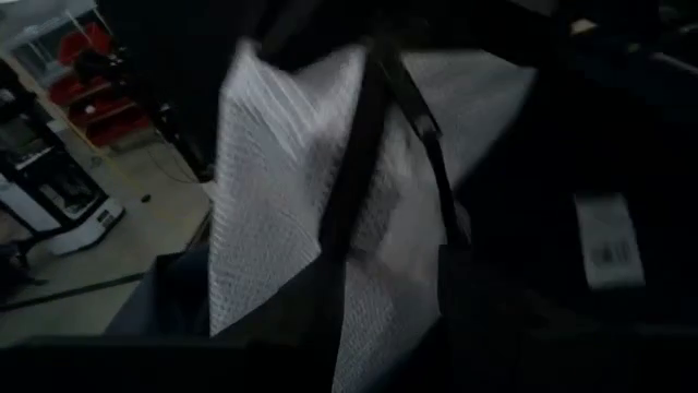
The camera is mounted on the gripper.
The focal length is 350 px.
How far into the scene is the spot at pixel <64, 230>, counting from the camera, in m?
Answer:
2.952 m
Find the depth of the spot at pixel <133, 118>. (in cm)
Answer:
444.5 cm
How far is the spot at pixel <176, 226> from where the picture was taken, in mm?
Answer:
2792 mm
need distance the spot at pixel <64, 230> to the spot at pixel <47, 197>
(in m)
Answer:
0.306 m
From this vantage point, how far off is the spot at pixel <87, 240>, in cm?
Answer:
301.7 cm
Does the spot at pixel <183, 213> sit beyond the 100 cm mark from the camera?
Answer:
Yes
